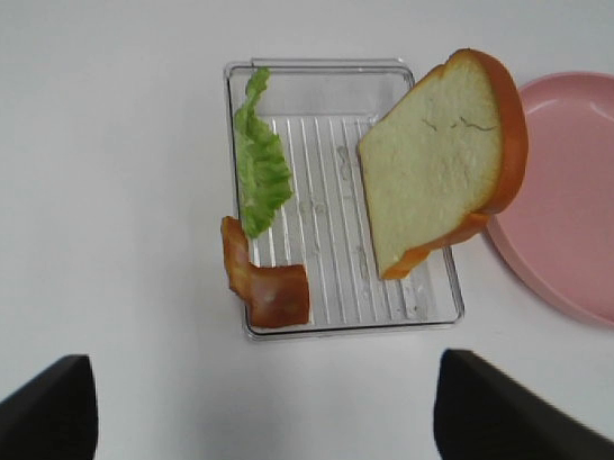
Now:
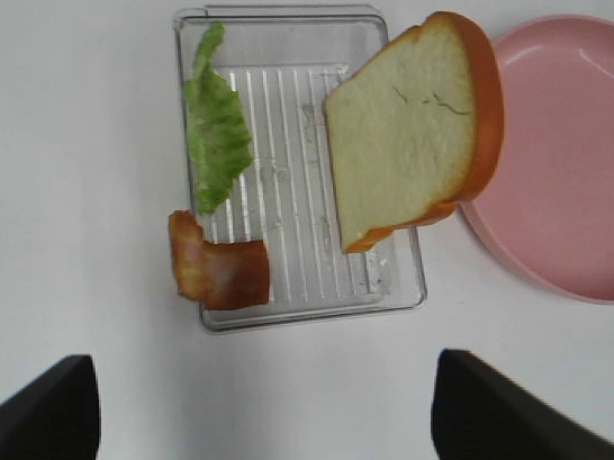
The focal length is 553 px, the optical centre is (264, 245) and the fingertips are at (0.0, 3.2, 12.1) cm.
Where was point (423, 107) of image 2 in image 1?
[451, 131]
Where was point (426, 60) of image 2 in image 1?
[452, 90]
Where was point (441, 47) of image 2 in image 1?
[465, 77]
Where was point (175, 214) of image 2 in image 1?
[228, 218]
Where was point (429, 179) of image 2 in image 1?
[461, 193]
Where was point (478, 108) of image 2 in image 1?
[503, 122]
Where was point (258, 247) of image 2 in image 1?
[298, 271]
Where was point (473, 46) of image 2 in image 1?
[494, 73]
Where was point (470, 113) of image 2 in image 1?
[496, 127]
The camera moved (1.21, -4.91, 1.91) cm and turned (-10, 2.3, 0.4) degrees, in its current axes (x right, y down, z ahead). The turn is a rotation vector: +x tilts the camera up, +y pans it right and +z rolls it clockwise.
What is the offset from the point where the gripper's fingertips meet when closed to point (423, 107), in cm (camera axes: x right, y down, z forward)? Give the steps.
Same point in image 1: (451, 131)
Lens distortion: small
Corrected for the turn = (451, 131) rotated by (10, -2.3, -0.4) degrees = (435, 26)
Parallax in y = 26 - 107 = -81 px
Pixels from centre = 26 - 245 = -219 px
Depth = (focal length · move down - pixels from centre · move ahead) / parallax = (553 · (-4.91) - (-219) · 1.91) / (-81) = (-2715.23 - (-418.29)) / (-81) = -2296.94 / (-81) = 28.4 cm
Right of the camera = (x - centre x) · depth / focal length = (423 - 264) · 28.4 / 553 = 8.2 cm
Down from the camera = (y - centre y) · depth / focal length = (107 - 245) · 28.4 / 553 = -7.1 cm
Offset = (right, down, depth) - fingertips = (8.2, -7.1, 28.4) - (0.0, 3.2, 12.1) = (8.2, -10.3, 16.3) cm
If I closed now, would that point be between the fingertips? no
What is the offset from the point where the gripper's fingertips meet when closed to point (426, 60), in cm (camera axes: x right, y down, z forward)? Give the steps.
Same point in image 1: (452, 90)
Lens distortion: small
Corrected for the turn = (452, 90) rotated by (10, -2.3, -0.4) degrees = (438, -19)
Parallax in y = -19 - 60 = -79 px
Pixels from centre = -19 - 245 = -264 px
Depth = (focal length · move down - pixels from centre · move ahead) / parallax = (553 · (-4.91) - (-264) · 1.91) / (-79) = (-2715.23 - (-504.24)) / (-79) = -2210.99 / (-79) = 28.0 cm
Right of the camera = (x - centre x) · depth / focal length = (426 - 264) · 28.0 / 553 = 8.2 cm
Down from the camera = (y - centre y) · depth / focal length = (60 - 245) · 28.0 / 553 = -9.4 cm
Offset = (right, down, depth) - fingertips = (8.2, -9.4, 28.0) - (0.0, 3.2, 12.1) = (8.2, -12.6, 15.9) cm
If I closed now, would that point be between the fingertips? no
